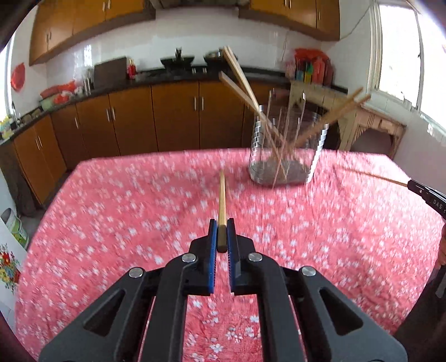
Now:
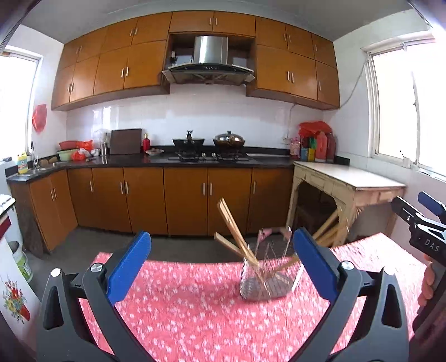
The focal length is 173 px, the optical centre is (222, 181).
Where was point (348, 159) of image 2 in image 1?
[346, 90]
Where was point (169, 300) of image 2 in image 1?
[160, 191]
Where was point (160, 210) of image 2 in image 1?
[149, 131]
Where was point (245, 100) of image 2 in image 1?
[237, 23]
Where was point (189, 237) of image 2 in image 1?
hidden
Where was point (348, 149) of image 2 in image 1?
[346, 81]
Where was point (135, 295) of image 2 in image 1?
[117, 192]
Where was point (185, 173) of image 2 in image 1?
[175, 89]
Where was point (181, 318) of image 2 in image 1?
[176, 211]
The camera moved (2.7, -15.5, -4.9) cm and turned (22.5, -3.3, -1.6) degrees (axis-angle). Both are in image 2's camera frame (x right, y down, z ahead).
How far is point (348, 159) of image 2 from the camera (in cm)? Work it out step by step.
In image 1: (346, 90)
Lens distortion: too large to triangulate
Estimated depth: about 154.1 cm
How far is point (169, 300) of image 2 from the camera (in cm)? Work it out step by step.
In image 1: (160, 191)
Lens distortion: too large to triangulate
Estimated depth: about 32.0 cm
